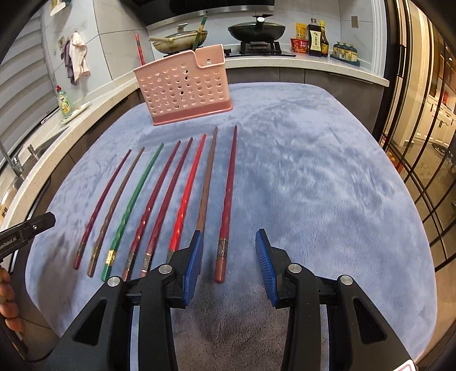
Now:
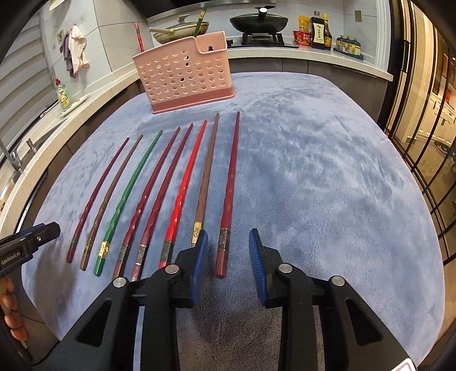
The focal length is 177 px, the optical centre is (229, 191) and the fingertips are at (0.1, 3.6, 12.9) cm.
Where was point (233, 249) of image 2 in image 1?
[231, 257]
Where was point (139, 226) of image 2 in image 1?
[144, 236]
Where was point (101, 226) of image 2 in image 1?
[107, 236]
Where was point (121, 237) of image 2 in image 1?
[127, 247]
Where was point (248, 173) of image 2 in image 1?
[244, 187]
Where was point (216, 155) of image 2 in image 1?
[214, 169]
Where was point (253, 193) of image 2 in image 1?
[249, 206]
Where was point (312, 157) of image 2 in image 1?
[305, 170]
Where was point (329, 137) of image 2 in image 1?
[323, 149]
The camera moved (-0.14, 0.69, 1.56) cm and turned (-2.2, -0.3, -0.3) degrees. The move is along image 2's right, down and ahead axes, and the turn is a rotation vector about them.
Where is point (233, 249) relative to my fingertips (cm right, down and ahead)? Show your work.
Match in image 1: (231, 257)
Lens distortion: small
Corrected for the turn = (231, 257) rotated by (2.2, 0.3, 0.3) degrees = (232, 249)
Parallax in x = 232 - 233 = -1 px, too small to triangulate
Estimated depth ~ 13.6 cm
Right of the camera ~ 0.4 cm
Down from the camera ~ 4.6 cm
Offset = (right, down, depth) - fingertips = (0.4, 4.6, 13.6) - (0.1, 3.6, 12.9) = (0.3, 1.0, 0.7) cm
Between the fingers? maybe
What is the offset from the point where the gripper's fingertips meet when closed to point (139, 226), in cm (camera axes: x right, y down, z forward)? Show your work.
Match in image 1: (144, 236)
Lens distortion: too large to triangulate
Estimated depth ~ 16.1 cm
Right of the camera ~ -9.1 cm
Down from the camera ~ 3.5 cm
Offset = (right, down, depth) - fingertips = (-9.1, 3.5, 16.1) - (0.1, 3.6, 12.9) = (-9.2, -0.1, 3.2) cm
Between the fingers? no
